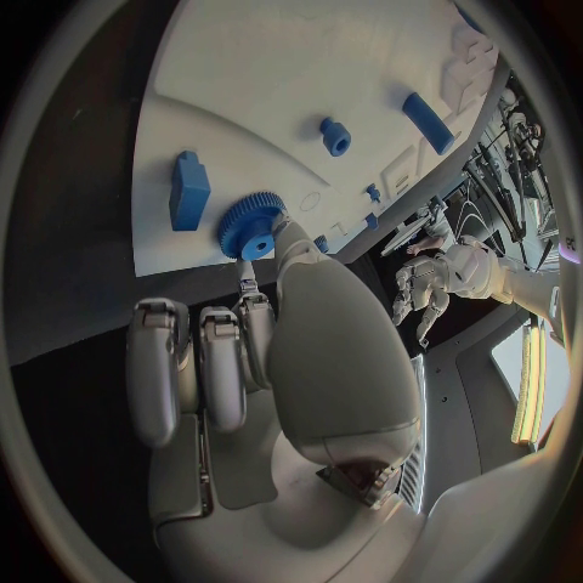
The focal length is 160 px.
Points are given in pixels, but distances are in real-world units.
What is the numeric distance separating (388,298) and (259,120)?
8.762ft

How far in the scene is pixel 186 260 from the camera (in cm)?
13.7

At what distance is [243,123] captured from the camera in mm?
53

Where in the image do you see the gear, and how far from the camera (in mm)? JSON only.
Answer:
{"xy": [250, 227], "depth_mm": 118}

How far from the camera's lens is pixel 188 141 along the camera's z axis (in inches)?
2.24

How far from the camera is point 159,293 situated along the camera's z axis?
0.15 meters

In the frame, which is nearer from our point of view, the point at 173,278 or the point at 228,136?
the point at 228,136

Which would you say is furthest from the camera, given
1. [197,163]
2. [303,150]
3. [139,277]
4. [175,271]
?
[175,271]

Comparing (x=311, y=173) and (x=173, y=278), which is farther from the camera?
(x=173, y=278)

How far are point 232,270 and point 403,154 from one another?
9.80 inches

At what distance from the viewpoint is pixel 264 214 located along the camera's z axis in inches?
4.65

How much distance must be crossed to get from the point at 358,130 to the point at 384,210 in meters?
0.28

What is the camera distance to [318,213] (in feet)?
0.60

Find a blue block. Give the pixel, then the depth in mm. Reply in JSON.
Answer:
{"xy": [188, 191], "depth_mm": 56}

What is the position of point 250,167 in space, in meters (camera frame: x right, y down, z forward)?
(-0.022, -0.062, 0.089)

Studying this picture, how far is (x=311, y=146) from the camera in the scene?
0.08m

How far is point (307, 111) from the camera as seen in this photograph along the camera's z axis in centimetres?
6.1

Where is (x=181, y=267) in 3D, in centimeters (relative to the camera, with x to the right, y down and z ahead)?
(-10.3, -1.8, 14.1)

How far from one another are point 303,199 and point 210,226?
85 millimetres
